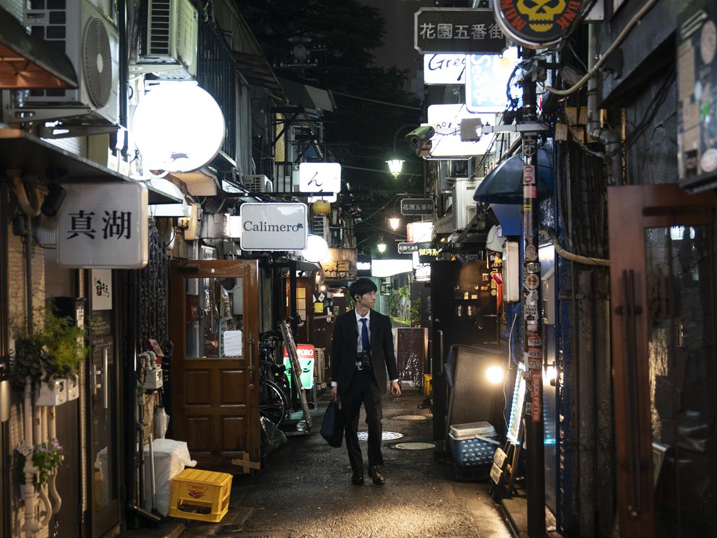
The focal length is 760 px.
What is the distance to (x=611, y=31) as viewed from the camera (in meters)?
6.94

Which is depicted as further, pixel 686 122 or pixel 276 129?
pixel 276 129

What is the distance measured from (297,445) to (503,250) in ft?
17.9

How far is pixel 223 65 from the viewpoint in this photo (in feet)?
48.0

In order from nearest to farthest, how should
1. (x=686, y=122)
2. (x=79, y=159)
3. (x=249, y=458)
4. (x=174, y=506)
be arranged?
(x=686, y=122) < (x=79, y=159) < (x=174, y=506) < (x=249, y=458)

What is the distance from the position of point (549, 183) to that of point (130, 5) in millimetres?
5421

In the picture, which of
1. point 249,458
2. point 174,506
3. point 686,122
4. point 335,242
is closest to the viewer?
point 686,122

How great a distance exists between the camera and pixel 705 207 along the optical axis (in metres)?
4.98

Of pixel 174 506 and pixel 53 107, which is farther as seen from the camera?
pixel 174 506

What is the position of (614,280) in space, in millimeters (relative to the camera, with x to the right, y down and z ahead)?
(1729, 81, 5080)

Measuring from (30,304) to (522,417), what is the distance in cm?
607

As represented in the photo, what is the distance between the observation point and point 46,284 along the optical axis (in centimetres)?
716

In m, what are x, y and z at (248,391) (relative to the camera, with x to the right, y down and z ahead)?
(-1.70, 1.90, 11.74)

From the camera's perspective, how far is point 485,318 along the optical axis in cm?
1441

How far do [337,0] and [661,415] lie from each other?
29.3 m

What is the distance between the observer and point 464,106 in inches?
550

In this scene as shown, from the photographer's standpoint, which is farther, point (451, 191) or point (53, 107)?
point (451, 191)

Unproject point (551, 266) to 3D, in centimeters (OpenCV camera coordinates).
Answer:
(224, -3, 875)

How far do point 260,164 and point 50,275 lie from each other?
506 inches

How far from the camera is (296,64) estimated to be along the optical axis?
2555 centimetres

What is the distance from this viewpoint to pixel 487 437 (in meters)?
11.2

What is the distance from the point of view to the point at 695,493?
6.07 m

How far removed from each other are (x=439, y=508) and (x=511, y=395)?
2298 millimetres
